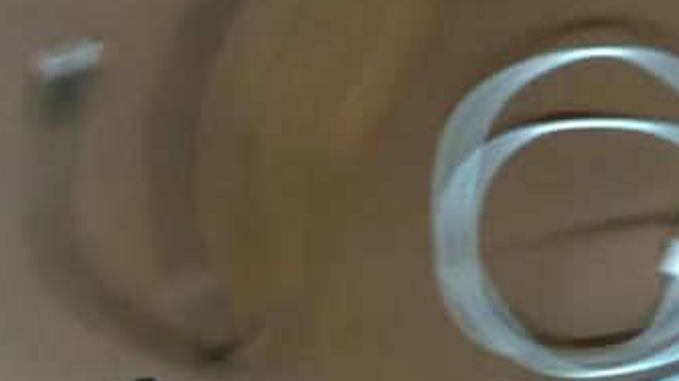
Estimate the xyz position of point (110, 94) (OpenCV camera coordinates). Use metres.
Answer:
(-0.109, -0.047, 0.346)

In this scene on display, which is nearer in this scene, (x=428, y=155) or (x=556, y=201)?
(x=556, y=201)

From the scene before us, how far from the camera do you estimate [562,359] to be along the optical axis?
0.246 m

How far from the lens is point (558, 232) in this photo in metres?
0.238

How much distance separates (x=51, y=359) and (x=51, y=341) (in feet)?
0.039

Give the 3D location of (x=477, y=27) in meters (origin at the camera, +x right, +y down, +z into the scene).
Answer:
(0.052, -0.061, 0.242)

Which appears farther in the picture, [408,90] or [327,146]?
[327,146]

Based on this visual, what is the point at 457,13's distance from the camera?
0.245 metres

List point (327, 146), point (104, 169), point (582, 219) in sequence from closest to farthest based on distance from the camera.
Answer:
point (582, 219), point (327, 146), point (104, 169)

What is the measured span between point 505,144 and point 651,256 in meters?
0.067

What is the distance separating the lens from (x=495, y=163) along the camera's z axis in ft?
0.810

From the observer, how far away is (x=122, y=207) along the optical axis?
0.356 m

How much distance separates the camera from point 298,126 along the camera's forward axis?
291 millimetres

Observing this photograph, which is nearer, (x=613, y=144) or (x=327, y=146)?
(x=613, y=144)

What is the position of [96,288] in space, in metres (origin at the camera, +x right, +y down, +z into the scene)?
(-0.127, 0.053, 0.378)

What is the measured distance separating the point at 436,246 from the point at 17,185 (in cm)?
25.1

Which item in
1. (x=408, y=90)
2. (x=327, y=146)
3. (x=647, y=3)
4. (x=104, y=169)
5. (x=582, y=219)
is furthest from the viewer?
(x=104, y=169)

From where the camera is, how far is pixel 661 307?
0.222 metres

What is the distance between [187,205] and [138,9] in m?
0.094

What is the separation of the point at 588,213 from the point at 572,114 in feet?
0.121

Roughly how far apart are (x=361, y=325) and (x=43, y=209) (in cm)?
19.9

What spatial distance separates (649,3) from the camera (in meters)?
0.208

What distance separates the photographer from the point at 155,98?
331 millimetres
